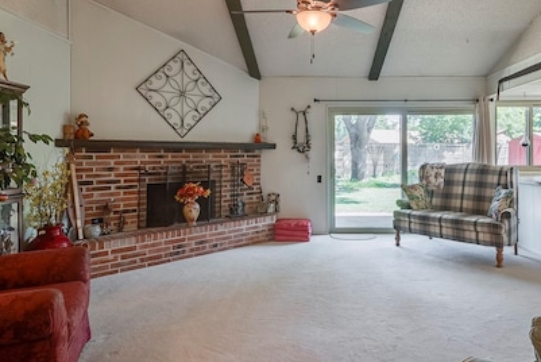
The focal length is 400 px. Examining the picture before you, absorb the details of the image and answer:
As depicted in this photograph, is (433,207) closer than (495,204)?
No

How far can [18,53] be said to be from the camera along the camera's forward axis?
140 inches

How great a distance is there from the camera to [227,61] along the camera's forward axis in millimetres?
5383

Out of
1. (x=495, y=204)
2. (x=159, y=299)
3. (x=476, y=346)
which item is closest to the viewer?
(x=476, y=346)

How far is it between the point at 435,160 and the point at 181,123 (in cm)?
359

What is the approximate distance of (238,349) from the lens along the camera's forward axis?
2.55 meters

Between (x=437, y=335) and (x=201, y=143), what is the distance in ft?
11.3

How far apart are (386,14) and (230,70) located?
2.25 m

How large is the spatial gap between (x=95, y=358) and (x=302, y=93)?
4208 millimetres

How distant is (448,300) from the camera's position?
10.4ft

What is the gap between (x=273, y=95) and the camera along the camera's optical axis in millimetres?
5788

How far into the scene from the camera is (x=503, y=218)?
13.1 feet

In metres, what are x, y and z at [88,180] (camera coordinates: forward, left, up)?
(4.33, 1.83, 0.03)

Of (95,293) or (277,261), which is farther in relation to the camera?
(277,261)

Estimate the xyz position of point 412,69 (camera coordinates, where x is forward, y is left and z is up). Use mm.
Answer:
(5327, -2024, 1586)

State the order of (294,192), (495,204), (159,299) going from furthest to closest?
(294,192) > (495,204) > (159,299)

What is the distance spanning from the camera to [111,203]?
4488 mm

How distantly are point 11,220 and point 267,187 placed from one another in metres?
3.25

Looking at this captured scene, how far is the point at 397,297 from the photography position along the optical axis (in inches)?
128

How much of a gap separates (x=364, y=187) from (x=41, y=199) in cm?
396

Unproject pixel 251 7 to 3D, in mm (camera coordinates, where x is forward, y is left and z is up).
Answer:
(4374, 200, 1962)

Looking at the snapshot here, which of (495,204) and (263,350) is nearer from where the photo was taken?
(263,350)

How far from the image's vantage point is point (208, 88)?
525 cm
